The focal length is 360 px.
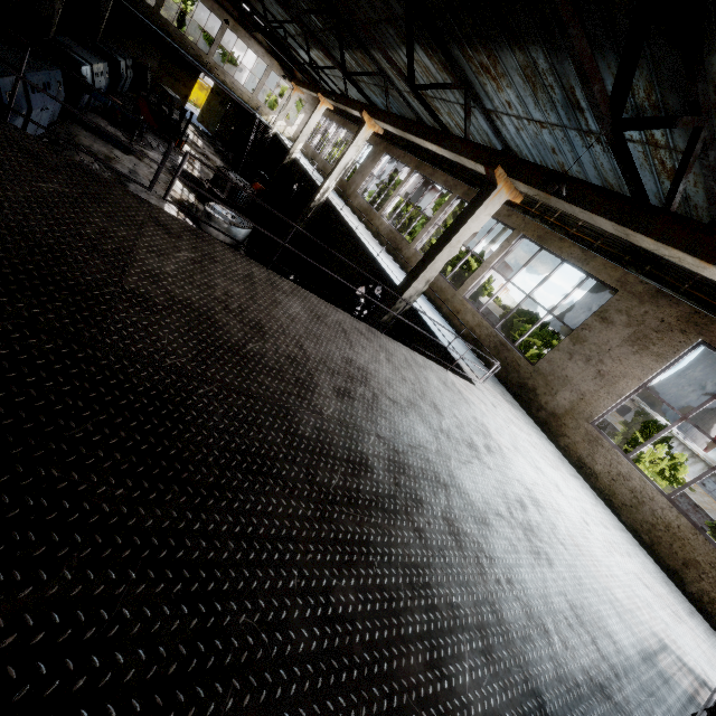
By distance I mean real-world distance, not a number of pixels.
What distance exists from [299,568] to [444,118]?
1726cm

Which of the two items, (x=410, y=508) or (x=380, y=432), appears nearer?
(x=410, y=508)

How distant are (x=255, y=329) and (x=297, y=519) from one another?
1802 mm

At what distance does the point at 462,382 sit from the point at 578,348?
12.6 ft

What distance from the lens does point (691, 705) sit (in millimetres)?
3404

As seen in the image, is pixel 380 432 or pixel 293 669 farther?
pixel 380 432

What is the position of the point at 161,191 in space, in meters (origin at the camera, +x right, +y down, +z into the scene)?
(-8.36, -7.07, 15.23)

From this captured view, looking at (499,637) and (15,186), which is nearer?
(499,637)

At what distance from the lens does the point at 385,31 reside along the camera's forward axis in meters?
12.0

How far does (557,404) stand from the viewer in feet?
28.6

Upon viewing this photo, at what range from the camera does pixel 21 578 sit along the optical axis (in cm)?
112

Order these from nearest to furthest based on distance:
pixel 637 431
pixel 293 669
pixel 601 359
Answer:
pixel 293 669
pixel 601 359
pixel 637 431

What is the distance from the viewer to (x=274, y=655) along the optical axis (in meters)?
1.42

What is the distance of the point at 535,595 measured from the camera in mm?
3016

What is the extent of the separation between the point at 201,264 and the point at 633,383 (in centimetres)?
873

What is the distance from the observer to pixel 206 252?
375 cm

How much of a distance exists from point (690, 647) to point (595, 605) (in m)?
2.33

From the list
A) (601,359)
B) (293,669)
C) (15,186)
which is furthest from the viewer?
(601,359)

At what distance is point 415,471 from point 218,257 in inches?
117

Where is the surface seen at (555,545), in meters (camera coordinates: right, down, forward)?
(2.26, 2.14, 4.09)

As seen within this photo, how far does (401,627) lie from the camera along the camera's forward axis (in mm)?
1907

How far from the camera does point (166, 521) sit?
152 centimetres

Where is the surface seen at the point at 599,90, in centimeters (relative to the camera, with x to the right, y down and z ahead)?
(312, -347, 463)
